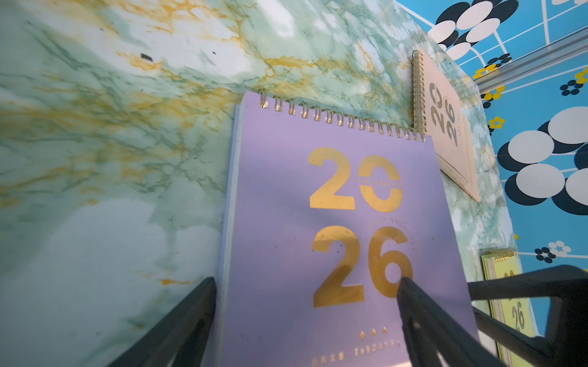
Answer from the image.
> Shift the hand to face the calendar @ (317, 222): how much over and up or down?
right by 8 millimeters, up by 12 millimeters
> The calendar @ (317, 222): how far in front of the fingers, along the direction the hand points?
approx. 30 millimeters
